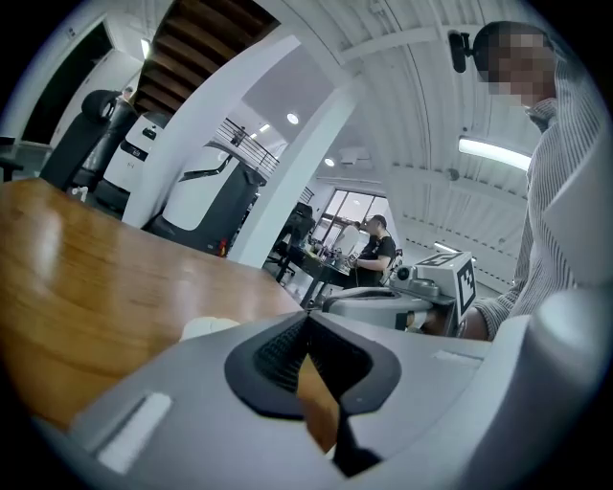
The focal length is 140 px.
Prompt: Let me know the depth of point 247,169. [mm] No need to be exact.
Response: 1164 mm

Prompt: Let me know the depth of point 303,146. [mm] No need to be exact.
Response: 987 mm

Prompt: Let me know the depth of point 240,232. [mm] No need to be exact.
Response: 1113 mm

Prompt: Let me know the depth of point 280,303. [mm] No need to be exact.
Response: 455 mm

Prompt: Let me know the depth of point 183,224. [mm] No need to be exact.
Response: 976 mm

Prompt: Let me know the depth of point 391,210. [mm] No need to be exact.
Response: 3225 mm

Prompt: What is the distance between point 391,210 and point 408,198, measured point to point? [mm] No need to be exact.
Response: 519 mm

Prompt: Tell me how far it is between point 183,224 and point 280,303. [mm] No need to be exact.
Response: 1126 mm

